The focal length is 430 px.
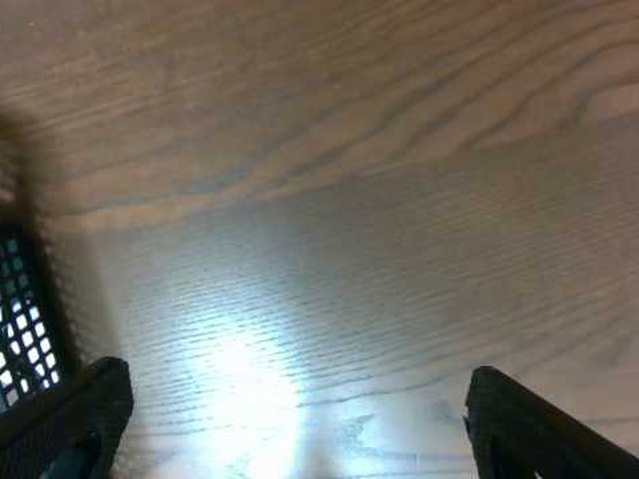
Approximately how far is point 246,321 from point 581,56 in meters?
0.283

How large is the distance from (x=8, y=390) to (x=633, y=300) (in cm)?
42.3

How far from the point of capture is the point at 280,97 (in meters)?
0.282

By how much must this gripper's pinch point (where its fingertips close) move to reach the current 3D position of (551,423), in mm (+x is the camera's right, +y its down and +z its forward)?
(42, -6, -25)

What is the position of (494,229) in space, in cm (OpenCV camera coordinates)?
(12.0, -0.7, 30.3)

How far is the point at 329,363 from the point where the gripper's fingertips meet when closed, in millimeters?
238

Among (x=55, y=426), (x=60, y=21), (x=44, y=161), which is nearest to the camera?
(x=55, y=426)

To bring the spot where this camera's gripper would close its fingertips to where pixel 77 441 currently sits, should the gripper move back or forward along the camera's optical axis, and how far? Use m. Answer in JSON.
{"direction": "back", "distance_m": 0.022}

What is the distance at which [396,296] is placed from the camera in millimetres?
313

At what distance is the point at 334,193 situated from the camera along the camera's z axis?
0.973 ft

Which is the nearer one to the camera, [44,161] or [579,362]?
[44,161]

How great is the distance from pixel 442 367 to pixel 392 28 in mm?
239

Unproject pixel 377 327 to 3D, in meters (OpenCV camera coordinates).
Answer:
(0.042, 0.065, 0.319)

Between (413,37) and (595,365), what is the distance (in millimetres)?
267

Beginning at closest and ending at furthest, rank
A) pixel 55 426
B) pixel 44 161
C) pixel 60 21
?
pixel 55 426, pixel 60 21, pixel 44 161

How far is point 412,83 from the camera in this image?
0.281 meters

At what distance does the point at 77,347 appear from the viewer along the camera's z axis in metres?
0.321

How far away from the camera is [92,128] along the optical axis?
0.935 ft

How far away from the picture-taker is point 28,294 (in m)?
0.291

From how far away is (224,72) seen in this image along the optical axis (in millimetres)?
278

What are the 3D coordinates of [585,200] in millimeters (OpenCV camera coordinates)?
(178, -26, 299)

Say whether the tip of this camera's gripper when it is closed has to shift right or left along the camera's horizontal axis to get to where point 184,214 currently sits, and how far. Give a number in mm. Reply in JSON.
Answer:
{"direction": "left", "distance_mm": 90}

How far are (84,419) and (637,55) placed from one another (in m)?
0.348

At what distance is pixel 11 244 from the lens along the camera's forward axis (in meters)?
0.284

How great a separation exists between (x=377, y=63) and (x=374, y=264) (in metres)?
0.134

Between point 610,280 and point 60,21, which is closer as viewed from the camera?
point 60,21

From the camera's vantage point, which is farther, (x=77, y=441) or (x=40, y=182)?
(x=40, y=182)
